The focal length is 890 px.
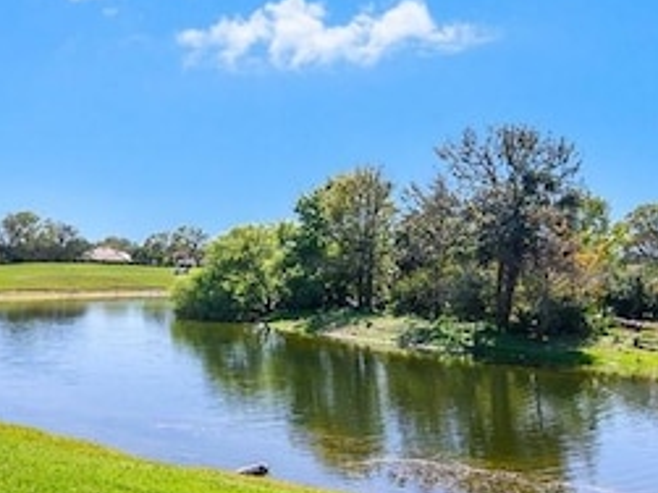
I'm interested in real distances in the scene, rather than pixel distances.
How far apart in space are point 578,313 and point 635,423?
18626 millimetres

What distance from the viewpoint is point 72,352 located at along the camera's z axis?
108 ft

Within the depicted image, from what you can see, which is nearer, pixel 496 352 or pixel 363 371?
pixel 363 371

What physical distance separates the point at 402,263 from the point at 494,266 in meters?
9.71

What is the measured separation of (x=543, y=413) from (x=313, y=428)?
7197mm

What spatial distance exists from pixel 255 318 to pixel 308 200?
8187 mm

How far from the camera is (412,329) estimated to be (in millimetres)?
44117

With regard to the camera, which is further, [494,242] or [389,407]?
[494,242]

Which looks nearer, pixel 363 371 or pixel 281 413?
pixel 281 413

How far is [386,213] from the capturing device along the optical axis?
55.0 metres

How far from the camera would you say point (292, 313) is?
55780 mm

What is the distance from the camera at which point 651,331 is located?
42893mm

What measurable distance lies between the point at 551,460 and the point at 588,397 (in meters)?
10.0

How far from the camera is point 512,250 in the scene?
4242cm

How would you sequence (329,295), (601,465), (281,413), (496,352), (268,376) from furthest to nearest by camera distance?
(329,295) → (496,352) → (268,376) → (281,413) → (601,465)

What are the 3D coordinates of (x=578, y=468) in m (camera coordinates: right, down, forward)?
(4.43, 4.09, 17.30)

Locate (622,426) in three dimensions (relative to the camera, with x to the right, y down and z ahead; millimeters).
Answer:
(6702, 4273, 22449)

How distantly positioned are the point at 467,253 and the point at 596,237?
761cm

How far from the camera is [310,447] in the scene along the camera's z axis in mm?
17538

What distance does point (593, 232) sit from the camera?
51326 mm

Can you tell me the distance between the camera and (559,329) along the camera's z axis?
41496 millimetres

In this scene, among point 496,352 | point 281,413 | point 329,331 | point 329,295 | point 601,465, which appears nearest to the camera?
point 601,465

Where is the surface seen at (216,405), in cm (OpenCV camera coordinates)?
(-284, 397, 2199)
